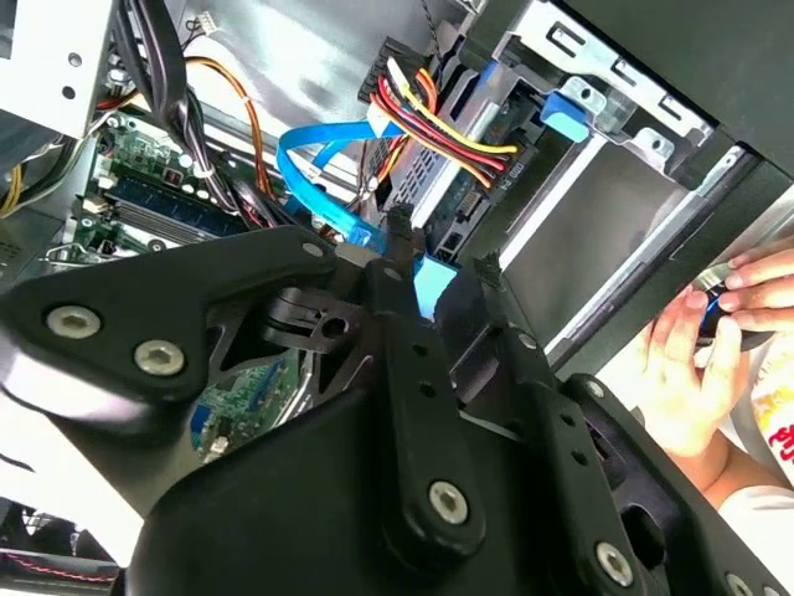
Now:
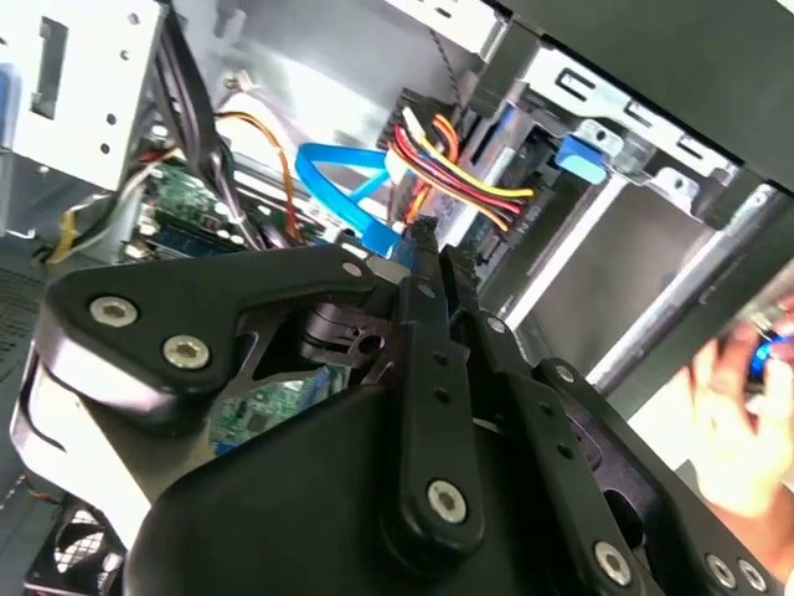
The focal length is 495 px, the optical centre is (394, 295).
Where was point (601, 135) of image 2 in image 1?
[585, 93]
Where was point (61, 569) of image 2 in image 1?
[29, 531]
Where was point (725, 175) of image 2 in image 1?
[700, 136]
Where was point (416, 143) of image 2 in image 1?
[400, 96]
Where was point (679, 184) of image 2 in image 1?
[656, 144]
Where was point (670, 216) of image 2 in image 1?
[644, 176]
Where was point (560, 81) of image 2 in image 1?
[551, 35]
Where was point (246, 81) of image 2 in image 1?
[209, 23]
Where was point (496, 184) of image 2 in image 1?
[480, 140]
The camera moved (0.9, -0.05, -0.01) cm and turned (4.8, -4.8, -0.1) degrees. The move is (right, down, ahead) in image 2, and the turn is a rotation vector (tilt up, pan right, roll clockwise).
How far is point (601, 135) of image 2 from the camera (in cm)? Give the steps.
Match in image 1: (585, 93)
Lens distortion: small
With the camera's turn undone = (585, 93) rotated by (-4.8, 4.8, 0.1) degrees = (628, 134)
Disparity in x = 628 − 601 = 27 px
Pixels from centre = 628 − 394 = 234 px
Depth = (focal length × move right − pixels from centre × move ahead) / disparity = (495 × 0.9 − 234 × (-0.01)) / 27 = (445.5 − (-2.34)) / 27 = 447.84 / 27 = 16.6 cm
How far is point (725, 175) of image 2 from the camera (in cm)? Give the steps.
Match in image 1: (700, 136)
Lens distortion: small
With the camera's turn undone = (700, 136) rotated by (-4.8, 4.8, 0.1) degrees = (753, 174)
Disparity in x = 753 − 725 = 28 px
Pixels from centre = 753 − 394 = 359 px
Depth = (focal length × move right − pixels from centre × move ahead) / disparity = (495 × 0.9 − 359 × (-0.01)) / 28 = (445.5 − (-3.59)) / 28 = 449.09 / 28 = 16.0 cm
